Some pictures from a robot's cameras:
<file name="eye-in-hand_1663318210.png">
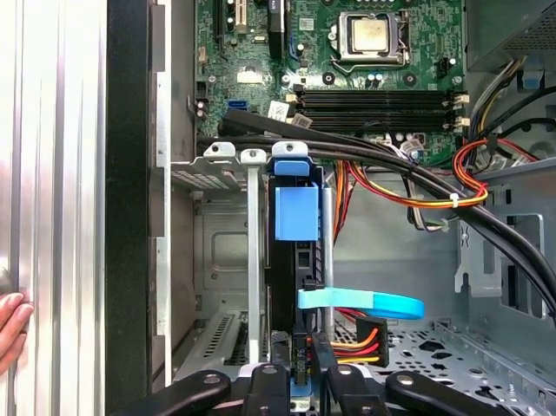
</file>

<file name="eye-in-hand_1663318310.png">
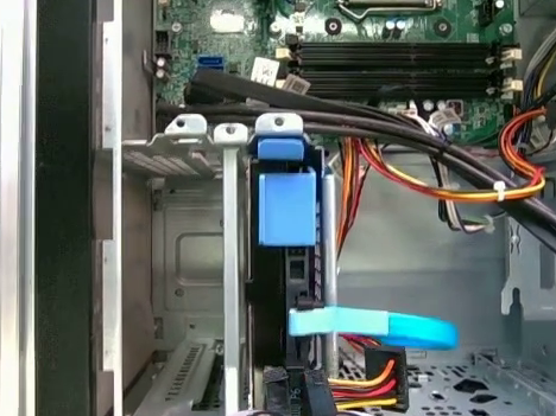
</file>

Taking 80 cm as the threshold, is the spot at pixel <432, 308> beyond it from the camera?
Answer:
no
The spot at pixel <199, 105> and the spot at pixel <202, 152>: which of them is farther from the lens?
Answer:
the spot at pixel <199, 105>
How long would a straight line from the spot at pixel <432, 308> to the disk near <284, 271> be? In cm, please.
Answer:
approx. 19.3 cm
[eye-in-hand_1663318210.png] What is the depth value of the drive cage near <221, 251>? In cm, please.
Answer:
approx. 31.7 cm
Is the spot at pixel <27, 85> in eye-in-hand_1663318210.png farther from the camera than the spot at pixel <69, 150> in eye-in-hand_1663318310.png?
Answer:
yes
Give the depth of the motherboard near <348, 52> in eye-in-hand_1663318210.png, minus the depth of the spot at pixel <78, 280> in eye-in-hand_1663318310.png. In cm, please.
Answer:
15.4 cm
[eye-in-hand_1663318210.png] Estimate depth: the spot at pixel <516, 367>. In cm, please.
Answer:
approx. 22.4 cm
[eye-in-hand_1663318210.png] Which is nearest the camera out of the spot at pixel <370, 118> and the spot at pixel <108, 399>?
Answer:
the spot at pixel <108, 399>
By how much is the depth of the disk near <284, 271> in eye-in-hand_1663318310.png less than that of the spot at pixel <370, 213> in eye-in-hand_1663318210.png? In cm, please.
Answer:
14.8 cm
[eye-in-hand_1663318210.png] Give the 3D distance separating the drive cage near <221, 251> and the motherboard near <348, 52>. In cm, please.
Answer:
approx. 21.4 cm
